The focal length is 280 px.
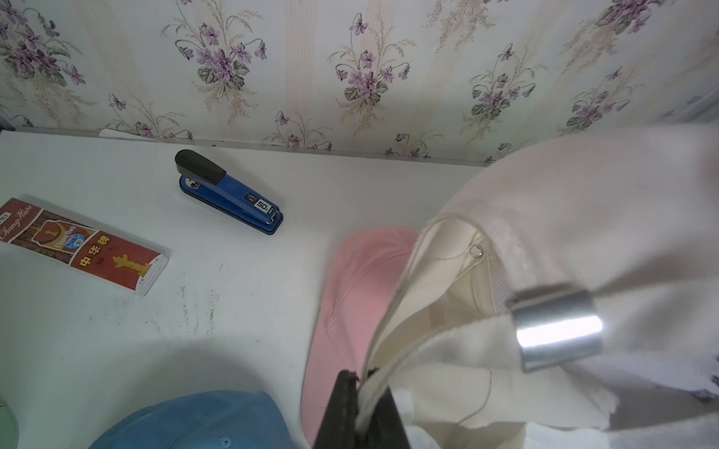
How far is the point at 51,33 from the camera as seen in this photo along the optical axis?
34.9 centimetres

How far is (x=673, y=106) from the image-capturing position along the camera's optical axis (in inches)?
21.65

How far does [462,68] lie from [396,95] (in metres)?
0.11

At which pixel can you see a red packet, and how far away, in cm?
[71, 244], 34.0 cm

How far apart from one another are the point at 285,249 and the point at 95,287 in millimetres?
221

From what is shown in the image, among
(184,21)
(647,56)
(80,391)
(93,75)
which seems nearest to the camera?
(80,391)

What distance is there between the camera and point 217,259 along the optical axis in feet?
1.25

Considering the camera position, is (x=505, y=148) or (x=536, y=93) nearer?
(x=536, y=93)

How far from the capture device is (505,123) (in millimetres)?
541

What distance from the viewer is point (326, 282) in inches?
14.77

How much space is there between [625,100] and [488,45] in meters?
0.34

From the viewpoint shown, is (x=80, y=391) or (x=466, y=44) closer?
(x=80, y=391)

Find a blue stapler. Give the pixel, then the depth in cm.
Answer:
[229,193], 38.2 cm

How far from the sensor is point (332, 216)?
0.45 meters

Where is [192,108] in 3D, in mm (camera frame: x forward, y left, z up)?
(446, 263, 170)

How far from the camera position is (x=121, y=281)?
334 mm

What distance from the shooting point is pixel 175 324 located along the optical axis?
33.8 cm

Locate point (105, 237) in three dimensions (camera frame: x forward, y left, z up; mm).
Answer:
(353, 313, -14)

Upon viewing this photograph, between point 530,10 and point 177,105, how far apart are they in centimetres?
53.1
